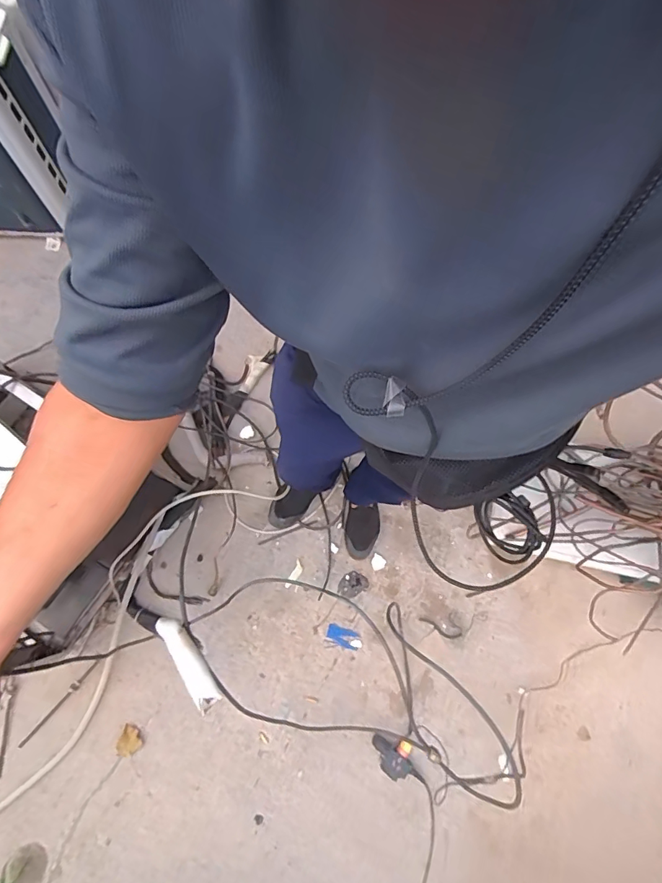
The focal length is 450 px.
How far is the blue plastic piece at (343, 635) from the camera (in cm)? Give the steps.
Edges: (326, 630), (361, 644)
True size ≈ 11.1 cm
Size in pixels = √((361 - 326)² + (644 - 630)²) = 38 px
Distance from the camera = focal length · true size / size in pixels = 450 · 11.1 / 38 = 131.4 cm
